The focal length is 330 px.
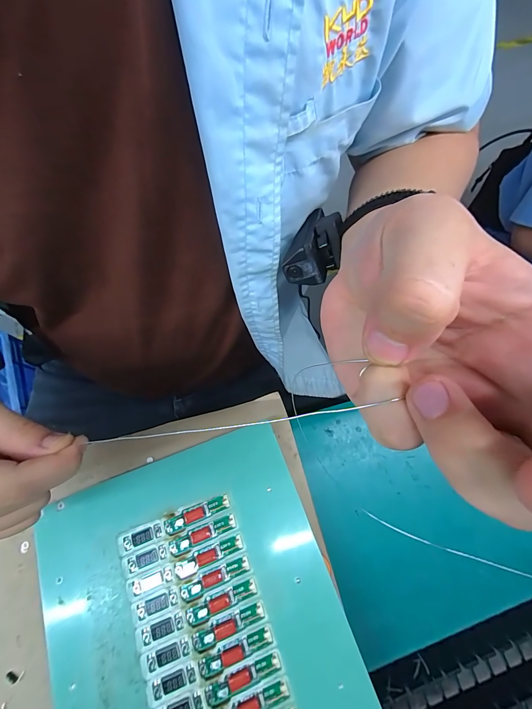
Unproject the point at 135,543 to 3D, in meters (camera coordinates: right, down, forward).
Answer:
(-0.110, 0.158, 0.274)

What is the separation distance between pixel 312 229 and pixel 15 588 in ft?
1.30

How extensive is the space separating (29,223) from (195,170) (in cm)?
10.4

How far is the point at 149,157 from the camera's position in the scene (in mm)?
177

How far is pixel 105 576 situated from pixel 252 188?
1.026 feet

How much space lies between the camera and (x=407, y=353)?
0.371 ft

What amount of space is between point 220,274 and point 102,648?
29.8 centimetres

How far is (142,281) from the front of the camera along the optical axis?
24.6 centimetres

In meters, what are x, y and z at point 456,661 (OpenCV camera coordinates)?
(0.150, 0.242, 0.257)

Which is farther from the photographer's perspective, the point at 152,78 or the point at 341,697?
the point at 341,697

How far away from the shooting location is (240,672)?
0.792 feet

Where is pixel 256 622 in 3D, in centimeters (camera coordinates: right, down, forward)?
(-0.7, 20.8, 25.4)

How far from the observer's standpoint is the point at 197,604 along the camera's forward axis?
25.7 cm

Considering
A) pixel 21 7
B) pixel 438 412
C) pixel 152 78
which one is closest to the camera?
pixel 438 412

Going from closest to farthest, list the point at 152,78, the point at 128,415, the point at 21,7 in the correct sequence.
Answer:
the point at 21,7
the point at 152,78
the point at 128,415

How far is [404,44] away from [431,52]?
0.88 inches

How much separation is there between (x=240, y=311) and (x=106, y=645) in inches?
11.02

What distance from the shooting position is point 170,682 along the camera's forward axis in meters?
0.24

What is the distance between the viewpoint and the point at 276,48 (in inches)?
6.01

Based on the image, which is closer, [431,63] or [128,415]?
[431,63]

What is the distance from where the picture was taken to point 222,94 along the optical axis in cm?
15.9

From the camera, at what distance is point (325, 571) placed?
262mm

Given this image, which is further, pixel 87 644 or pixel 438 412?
pixel 87 644
